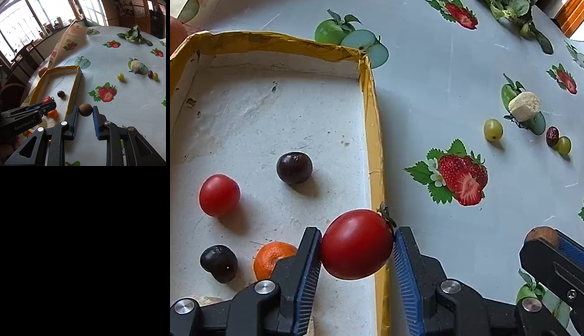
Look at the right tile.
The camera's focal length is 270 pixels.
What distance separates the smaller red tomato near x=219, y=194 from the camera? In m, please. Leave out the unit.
0.169
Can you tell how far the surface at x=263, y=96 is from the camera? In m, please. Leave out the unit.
0.241
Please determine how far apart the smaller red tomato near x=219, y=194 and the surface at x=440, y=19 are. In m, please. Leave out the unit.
0.353
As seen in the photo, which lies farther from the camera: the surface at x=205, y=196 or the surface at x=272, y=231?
surface at x=272, y=231
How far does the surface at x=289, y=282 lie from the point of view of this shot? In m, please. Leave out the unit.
0.083
